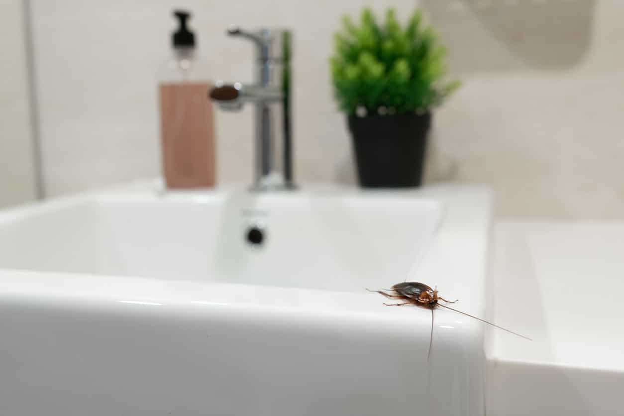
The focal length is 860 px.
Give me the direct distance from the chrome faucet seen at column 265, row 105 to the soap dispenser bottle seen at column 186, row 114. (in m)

0.082 m.

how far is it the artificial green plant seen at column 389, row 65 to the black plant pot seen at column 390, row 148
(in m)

0.082 m.

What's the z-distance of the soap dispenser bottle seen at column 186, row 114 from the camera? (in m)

0.884 m.

